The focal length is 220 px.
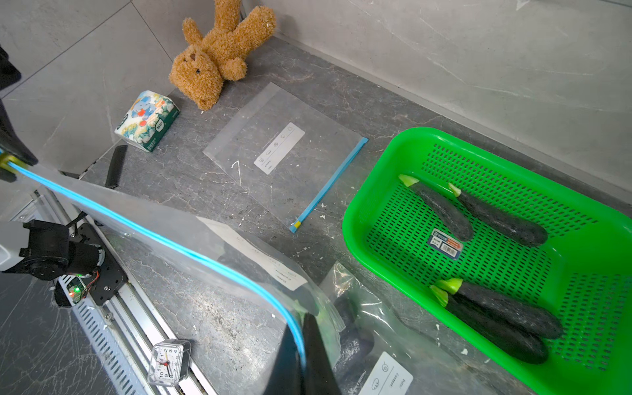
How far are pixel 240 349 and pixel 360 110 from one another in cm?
54.8

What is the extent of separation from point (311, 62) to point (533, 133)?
1.764 ft

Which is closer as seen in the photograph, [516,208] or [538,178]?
[538,178]

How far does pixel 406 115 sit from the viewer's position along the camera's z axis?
52.8cm

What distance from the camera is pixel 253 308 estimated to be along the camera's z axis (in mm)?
425

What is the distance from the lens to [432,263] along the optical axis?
408mm

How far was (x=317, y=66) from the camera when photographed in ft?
2.04

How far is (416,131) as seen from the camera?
1.320 ft

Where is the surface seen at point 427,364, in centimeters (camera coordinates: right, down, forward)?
(20.2, 25.4, 36.1)

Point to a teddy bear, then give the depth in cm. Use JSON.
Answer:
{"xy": [211, 58], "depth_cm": 59.4}

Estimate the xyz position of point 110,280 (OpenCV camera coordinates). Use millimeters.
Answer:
(-416, 166, 475)

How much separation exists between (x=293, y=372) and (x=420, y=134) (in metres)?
0.43

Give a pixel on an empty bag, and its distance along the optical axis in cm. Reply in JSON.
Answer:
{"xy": [283, 153], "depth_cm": 53.7}

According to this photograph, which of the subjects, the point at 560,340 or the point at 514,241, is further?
the point at 514,241

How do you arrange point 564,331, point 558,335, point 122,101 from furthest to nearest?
point 122,101 → point 564,331 → point 558,335

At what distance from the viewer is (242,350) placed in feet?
1.32

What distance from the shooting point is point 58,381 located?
1.395 feet

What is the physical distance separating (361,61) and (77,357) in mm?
891

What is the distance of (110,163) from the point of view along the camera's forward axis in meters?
0.59
